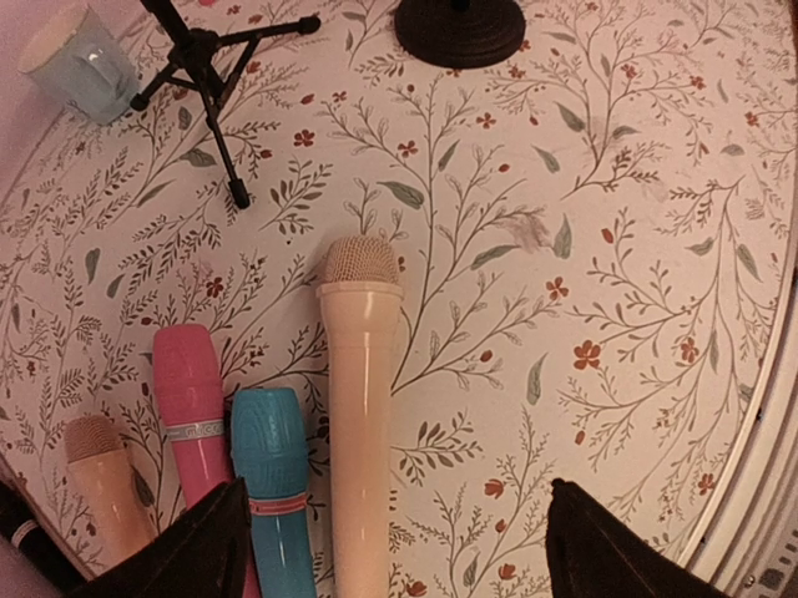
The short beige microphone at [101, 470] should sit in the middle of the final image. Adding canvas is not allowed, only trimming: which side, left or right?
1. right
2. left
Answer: 1
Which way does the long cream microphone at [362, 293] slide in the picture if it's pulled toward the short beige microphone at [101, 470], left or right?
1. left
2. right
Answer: 1
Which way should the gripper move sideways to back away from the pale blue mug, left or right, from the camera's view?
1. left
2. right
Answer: 2
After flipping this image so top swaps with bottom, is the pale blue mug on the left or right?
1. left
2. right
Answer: 1
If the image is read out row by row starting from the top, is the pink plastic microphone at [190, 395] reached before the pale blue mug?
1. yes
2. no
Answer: 2
